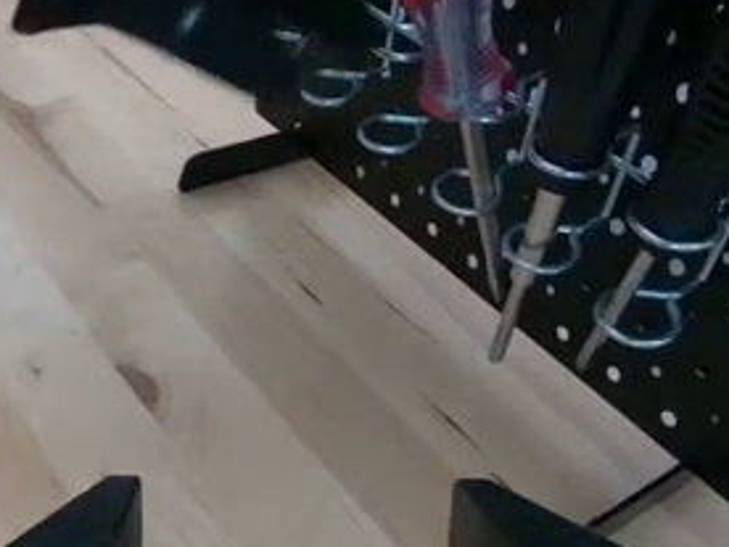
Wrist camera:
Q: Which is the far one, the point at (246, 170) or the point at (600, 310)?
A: point at (246, 170)
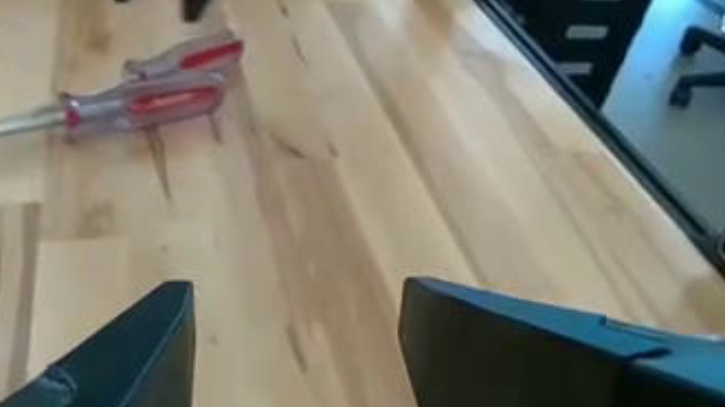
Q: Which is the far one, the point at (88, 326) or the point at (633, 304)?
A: point at (633, 304)
